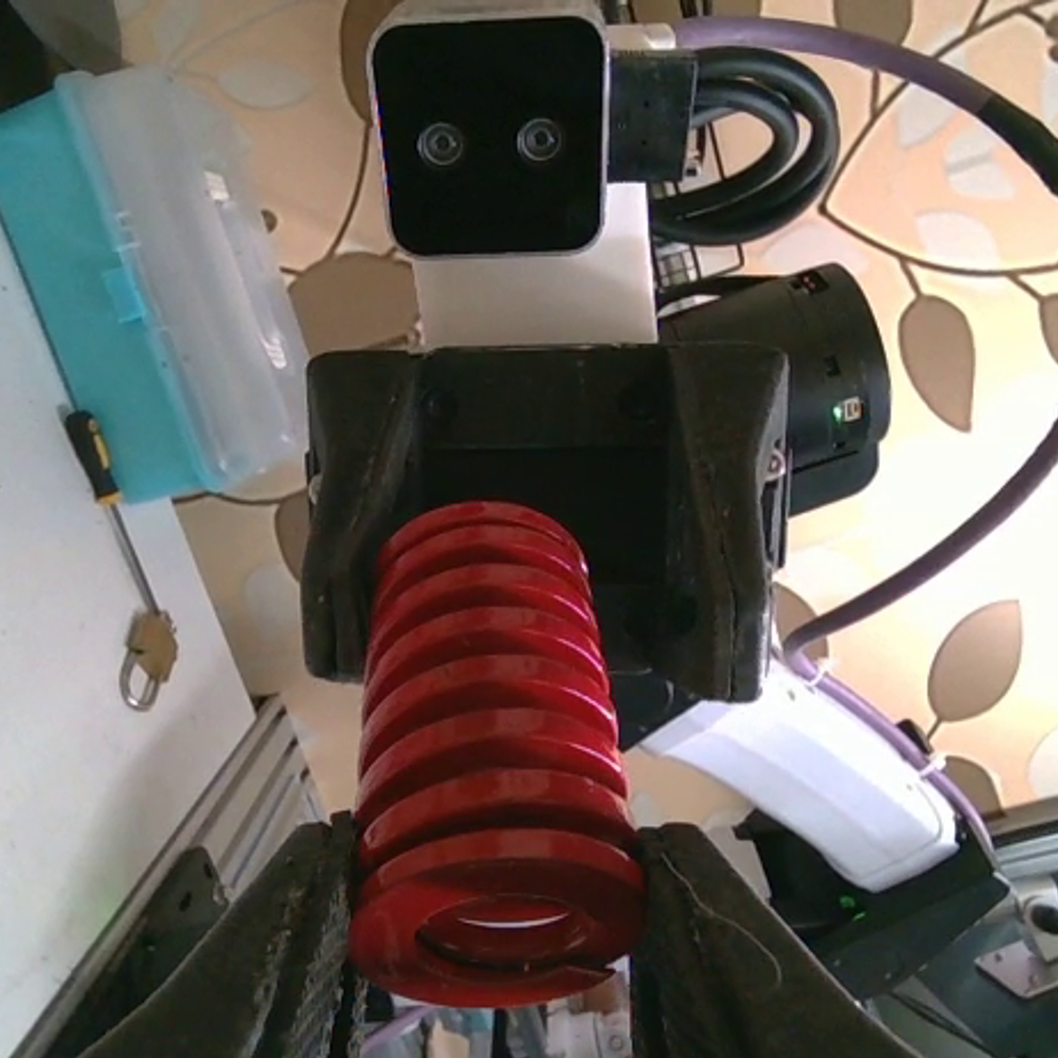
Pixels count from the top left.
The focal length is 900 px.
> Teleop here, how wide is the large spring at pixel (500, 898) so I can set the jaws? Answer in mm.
28 millimetres
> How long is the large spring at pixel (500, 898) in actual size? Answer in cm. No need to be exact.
6 centimetres
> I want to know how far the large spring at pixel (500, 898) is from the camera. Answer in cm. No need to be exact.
8 centimetres
